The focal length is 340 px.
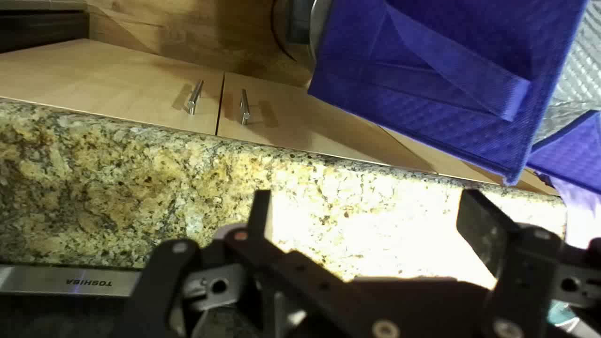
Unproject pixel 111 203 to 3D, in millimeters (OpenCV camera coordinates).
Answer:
(-240, 42, 432)

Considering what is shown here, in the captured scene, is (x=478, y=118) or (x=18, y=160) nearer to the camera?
(x=478, y=118)

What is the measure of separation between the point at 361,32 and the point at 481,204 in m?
0.404

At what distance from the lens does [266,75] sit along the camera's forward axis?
4.124ft

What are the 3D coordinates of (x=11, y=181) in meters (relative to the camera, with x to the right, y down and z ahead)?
(-0.337, 0.013, 0.398)

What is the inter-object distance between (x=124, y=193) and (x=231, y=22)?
35.51 inches

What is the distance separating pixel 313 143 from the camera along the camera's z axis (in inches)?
23.81

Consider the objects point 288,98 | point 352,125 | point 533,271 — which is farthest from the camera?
point 288,98

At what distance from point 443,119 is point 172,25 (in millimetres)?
1051

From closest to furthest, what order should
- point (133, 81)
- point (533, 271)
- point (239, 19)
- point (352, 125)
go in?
point (533, 271)
point (133, 81)
point (352, 125)
point (239, 19)

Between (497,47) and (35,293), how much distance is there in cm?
54.3

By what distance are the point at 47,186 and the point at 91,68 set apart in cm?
41.2

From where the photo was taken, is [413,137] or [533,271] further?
[413,137]

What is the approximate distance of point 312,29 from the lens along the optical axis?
58.1 cm

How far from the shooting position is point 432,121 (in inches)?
14.63

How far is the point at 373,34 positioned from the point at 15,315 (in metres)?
0.527

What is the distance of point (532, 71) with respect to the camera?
0.961ft

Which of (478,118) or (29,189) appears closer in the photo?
(478,118)

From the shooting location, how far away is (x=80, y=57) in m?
0.799

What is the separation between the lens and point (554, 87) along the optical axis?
27.8 centimetres

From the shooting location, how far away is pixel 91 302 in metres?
0.395

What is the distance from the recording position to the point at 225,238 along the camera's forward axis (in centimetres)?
11.4

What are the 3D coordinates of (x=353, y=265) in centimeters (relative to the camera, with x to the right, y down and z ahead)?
(8.1, 15.3, 55.2)
